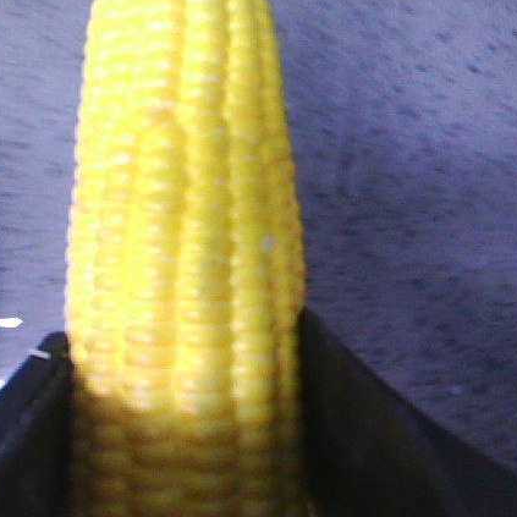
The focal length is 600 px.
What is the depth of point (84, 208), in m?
0.109
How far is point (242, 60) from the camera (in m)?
0.109
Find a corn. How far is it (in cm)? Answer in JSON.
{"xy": [185, 253], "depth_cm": 9.7}
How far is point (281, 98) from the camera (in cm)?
11.7
